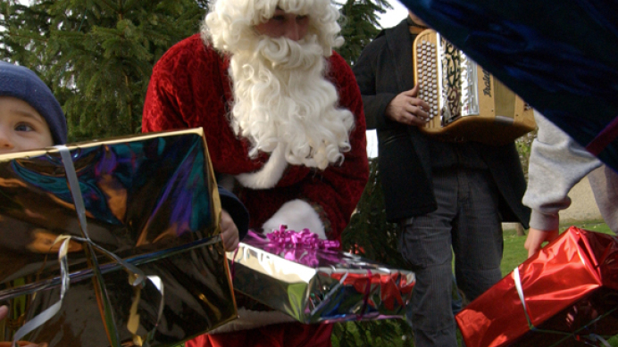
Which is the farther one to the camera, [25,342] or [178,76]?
[178,76]

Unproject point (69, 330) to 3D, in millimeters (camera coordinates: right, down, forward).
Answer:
(-533, 349, 1298)

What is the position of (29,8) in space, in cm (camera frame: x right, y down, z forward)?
(-191, -113, 400)

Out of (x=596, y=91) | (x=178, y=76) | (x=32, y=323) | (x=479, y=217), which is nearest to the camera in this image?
(x=596, y=91)

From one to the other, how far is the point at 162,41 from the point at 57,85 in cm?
68

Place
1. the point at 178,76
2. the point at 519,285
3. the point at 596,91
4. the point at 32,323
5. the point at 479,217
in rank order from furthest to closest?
the point at 479,217 > the point at 178,76 > the point at 519,285 > the point at 32,323 > the point at 596,91

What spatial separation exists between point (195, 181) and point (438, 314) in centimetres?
196

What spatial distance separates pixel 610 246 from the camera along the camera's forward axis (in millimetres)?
1781

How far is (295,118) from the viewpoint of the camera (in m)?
2.61

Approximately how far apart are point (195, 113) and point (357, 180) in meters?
0.82

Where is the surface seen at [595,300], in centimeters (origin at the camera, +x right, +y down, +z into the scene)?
(84, 37, 175)

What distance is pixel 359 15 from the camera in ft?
13.6

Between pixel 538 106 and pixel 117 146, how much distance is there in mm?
908

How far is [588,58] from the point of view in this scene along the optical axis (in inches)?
36.5

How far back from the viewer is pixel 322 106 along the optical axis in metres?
2.68

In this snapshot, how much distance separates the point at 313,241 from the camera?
2.16 m

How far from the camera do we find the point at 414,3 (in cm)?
96

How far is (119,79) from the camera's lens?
119 inches

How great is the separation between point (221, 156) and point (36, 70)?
1.63 meters

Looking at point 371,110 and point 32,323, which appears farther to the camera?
point 371,110

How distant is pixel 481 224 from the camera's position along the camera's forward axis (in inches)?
126

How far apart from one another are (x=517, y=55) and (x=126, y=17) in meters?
2.56

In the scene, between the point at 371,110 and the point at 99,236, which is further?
the point at 371,110
